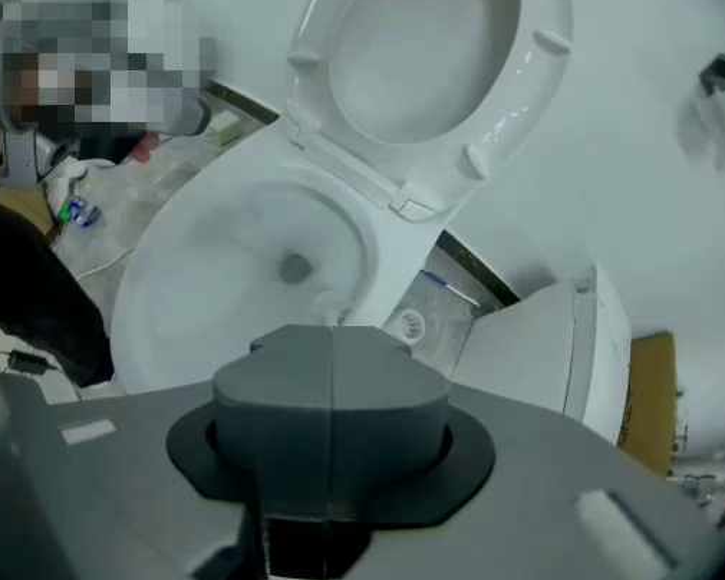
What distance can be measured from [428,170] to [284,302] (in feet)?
1.258

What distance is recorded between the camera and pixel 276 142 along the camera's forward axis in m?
0.312

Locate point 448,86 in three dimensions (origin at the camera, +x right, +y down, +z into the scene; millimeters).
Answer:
(133, -279, 221)

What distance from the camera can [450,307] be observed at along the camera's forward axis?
2.749ft

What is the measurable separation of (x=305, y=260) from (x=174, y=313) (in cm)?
31.9

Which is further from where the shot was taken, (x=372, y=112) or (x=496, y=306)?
(x=496, y=306)

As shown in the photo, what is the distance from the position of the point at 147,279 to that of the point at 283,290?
290mm

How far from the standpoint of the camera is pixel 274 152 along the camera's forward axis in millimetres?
307

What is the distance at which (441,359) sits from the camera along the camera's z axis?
0.764m

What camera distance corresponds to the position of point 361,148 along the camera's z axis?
0.302 meters

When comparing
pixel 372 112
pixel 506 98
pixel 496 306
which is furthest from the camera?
pixel 496 306

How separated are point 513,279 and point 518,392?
0.507m

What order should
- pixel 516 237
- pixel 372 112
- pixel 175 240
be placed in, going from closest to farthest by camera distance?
pixel 175 240
pixel 372 112
pixel 516 237

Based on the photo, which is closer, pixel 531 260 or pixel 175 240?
pixel 175 240

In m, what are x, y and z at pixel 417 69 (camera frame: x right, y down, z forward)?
(0.092, -0.315, 0.221)

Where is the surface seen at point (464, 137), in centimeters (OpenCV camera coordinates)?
(13.7, -19.0, 22.8)

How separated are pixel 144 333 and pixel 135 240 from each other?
0.619m

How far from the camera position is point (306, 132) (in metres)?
0.291

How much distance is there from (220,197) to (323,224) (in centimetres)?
22.6

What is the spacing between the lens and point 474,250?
817 millimetres

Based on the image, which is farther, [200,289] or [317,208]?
[317,208]

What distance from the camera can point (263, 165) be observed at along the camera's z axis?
0.297 m

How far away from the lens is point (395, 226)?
1.149 feet
